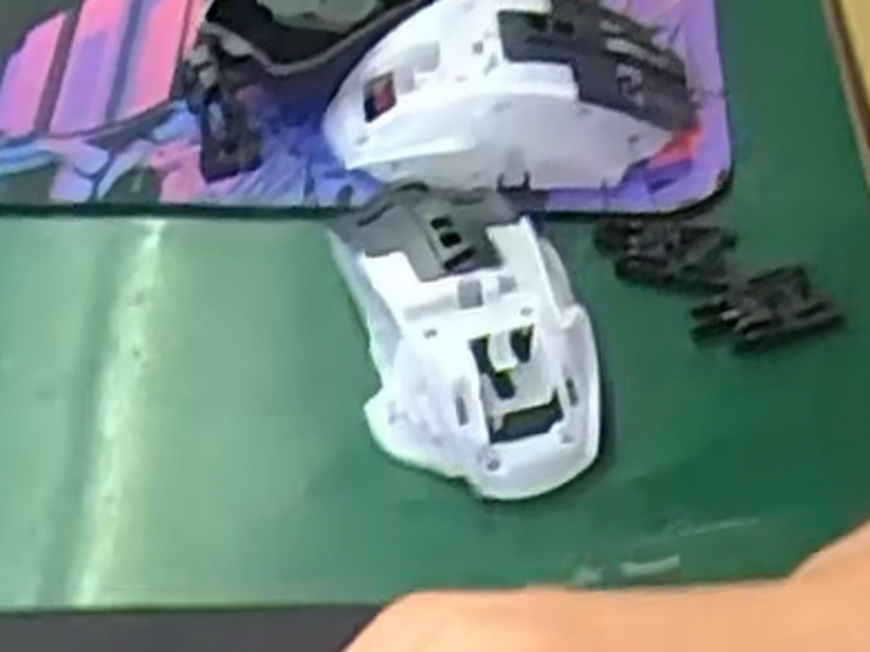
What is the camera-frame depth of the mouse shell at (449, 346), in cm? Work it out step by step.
Opposite edges: (488, 196), (488, 501)
Actual size across the view ≈ 8.9 cm
Apparent size = 501 − 196 = 305 px
Focal length ≈ 1540 px
Depth = focal length × actual size / apparent size = 1540 × 8.9 / 305 = 44.9 cm
